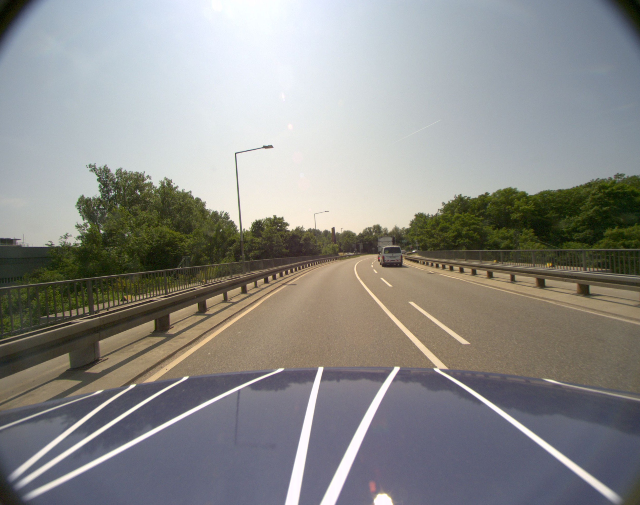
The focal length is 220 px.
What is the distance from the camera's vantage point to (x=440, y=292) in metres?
8.65

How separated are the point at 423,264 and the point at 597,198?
193 ft

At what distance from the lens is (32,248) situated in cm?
6892

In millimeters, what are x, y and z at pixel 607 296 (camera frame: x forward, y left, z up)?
(6272, -7990, -1158)

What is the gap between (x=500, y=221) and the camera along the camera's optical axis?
59.4 m

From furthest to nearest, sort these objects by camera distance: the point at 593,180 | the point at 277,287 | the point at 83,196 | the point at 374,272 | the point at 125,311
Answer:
the point at 593,180 > the point at 83,196 > the point at 374,272 > the point at 277,287 > the point at 125,311

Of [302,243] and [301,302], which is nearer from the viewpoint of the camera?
[301,302]

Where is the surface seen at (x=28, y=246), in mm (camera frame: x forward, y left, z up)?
(68039, 88539, 2622)

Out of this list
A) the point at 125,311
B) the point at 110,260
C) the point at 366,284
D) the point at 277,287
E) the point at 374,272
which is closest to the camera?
the point at 125,311

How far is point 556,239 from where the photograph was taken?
54.3 metres

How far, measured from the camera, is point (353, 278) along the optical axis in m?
13.3

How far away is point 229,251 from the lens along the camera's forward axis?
4390 centimetres

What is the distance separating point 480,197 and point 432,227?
21468 mm

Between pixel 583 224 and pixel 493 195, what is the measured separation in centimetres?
1934

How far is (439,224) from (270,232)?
40.5 metres

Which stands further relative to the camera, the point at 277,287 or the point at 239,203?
the point at 239,203

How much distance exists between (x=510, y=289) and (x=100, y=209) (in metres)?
73.6

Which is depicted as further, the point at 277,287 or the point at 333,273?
the point at 333,273

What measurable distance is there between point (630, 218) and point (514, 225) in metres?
19.0

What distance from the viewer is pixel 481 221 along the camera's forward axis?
169ft

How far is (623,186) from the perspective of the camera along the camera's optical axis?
4723 cm

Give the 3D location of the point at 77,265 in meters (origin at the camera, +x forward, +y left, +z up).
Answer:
(32.46, 35.22, -1.56)

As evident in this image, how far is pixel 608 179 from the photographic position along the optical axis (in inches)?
2255
